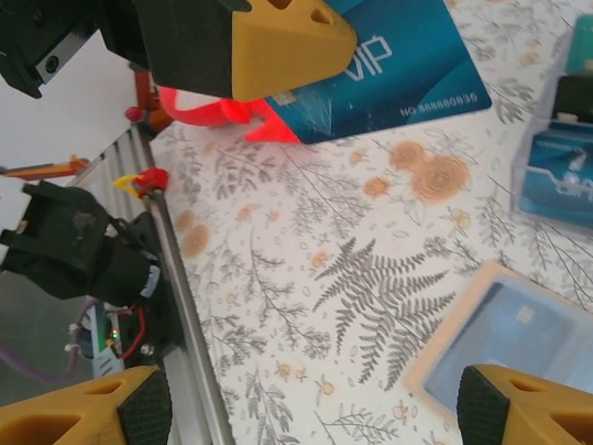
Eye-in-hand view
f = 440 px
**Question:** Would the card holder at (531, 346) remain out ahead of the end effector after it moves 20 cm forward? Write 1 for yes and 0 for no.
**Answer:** 0

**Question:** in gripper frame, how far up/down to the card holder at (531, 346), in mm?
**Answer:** down 107 mm

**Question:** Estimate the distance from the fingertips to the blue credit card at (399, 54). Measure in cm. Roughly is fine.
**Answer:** 10 cm

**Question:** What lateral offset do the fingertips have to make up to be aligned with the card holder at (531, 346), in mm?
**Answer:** right 132 mm

